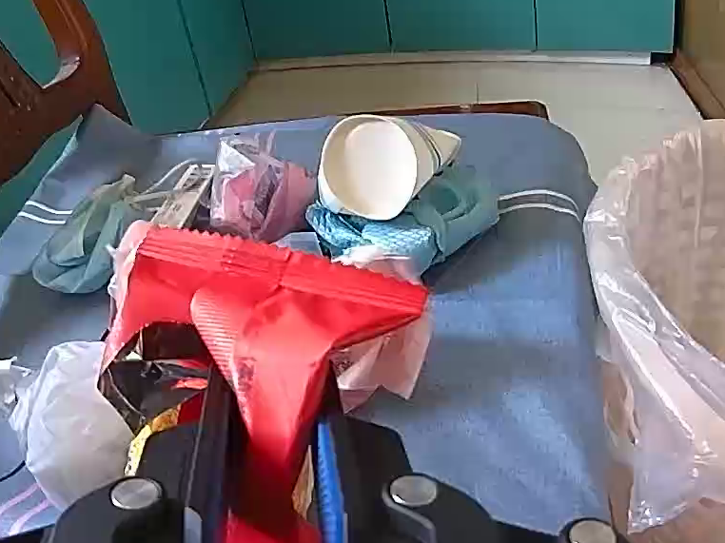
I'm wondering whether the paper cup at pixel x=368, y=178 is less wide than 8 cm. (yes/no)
Yes.
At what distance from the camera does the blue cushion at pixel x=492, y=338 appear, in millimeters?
268
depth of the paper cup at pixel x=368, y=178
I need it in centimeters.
29.2
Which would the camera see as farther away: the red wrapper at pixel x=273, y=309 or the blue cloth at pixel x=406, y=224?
blue cloth
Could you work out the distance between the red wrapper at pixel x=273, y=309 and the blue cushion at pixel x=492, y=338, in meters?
0.190
